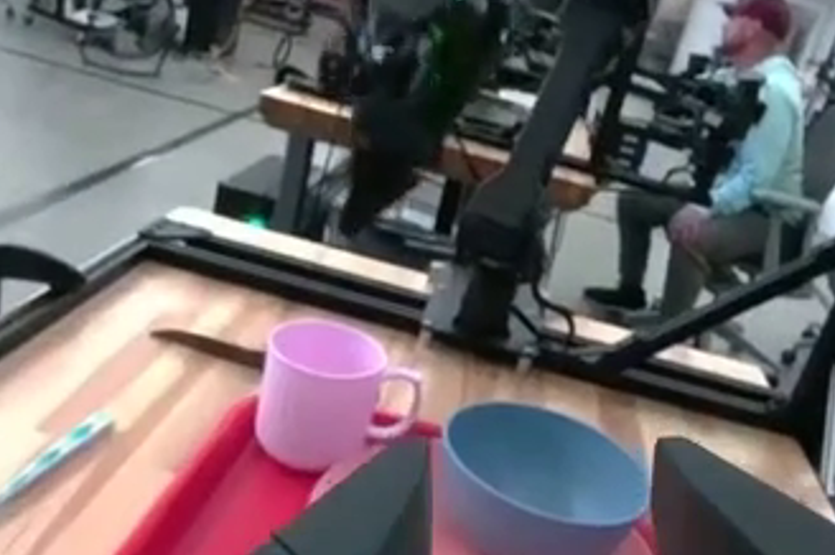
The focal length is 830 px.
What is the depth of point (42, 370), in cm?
65.1
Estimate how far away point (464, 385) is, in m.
0.808
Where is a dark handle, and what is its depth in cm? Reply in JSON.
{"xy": [1, 263], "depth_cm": 71.7}
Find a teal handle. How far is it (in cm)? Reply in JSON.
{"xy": [98, 423], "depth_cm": 60.1}
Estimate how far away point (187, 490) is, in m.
0.547
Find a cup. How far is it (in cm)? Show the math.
Pixel: (329, 370)
Endpoints: (328, 467), (352, 329)
Size in pixels = sqrt((352 - 328)^2 + (467 - 329)^2) = 140 px
Actual size: about 10.4 cm
Distance from the camera = focal length * actual size / size in pixels = 830 * 10.4 / 140 = 61.7 cm
